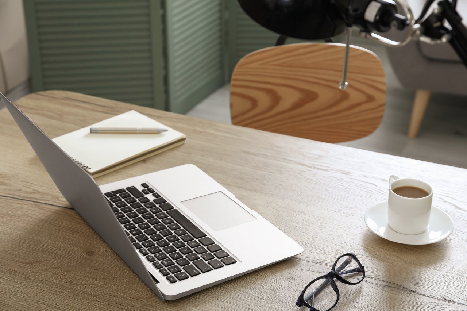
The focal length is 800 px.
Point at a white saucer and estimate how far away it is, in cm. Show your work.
Location: (427, 237)
Opposite edges: (365, 221), (452, 230)
Apparent size = √((452 − 365)² + (230 − 221)²) = 87 px
Real size ≈ 13.7 cm
Distance from the camera = focal length × real size / apparent size = 800 × 13.7 / 87 = 126.0 cm
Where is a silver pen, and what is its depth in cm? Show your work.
Location: (128, 130)
Opposite edges: (90, 130), (166, 130)
Apparent size = 166 − 90 = 76 px
Real size ≈ 14.6 cm
Distance from the camera = focal length × real size / apparent size = 800 × 14.6 / 76 = 153.7 cm
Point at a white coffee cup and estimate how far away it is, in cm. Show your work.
Location: (408, 207)
Opposite edges: (405, 178), (411, 234)
Apparent size = √((411 − 405)² + (234 − 178)²) = 56 px
Real size ≈ 8.6 cm
Distance from the camera = focal length × real size / apparent size = 800 × 8.6 / 56 = 122.9 cm
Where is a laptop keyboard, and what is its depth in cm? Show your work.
Location: (166, 235)
Opposite edges: (108, 192), (211, 270)
Apparent size = √((211 − 108)² + (270 − 192)²) = 129 px
Real size ≈ 19.7 cm
Distance from the camera = focal length × real size / apparent size = 800 × 19.7 / 129 = 122.2 cm
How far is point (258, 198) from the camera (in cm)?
132.8
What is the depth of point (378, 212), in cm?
127.8
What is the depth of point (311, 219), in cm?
126.9
